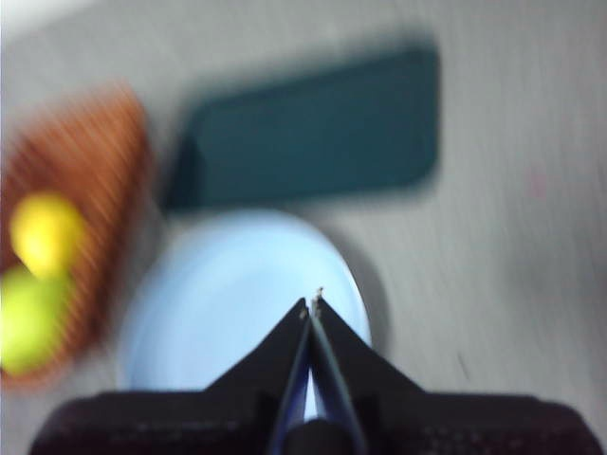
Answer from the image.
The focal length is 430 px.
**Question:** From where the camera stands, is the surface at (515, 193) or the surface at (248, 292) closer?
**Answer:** the surface at (515, 193)

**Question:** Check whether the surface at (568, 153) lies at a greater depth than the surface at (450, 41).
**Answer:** no

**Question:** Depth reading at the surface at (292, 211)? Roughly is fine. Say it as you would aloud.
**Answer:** fourteen inches

